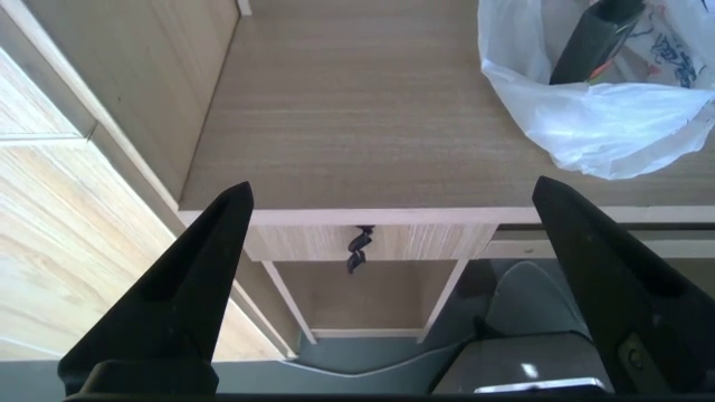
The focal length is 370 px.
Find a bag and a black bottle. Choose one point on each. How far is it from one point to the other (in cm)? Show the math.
Bag: at (604, 127), depth: about 29.6 cm
Black bottle: at (599, 40), depth: about 32.0 cm
Difference across the image: about 8.3 cm
Depth difference = 32.0 - 29.6 = 2.4 cm
Distance = sqrt(difference across the image^2 + depth difference^2) = sqrt(8.3^2 + 2.4^2) = 8.6 cm
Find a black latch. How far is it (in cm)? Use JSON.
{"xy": [358, 248], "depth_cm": 35.6}
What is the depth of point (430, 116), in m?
0.377
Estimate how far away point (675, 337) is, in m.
0.069
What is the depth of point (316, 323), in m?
0.806
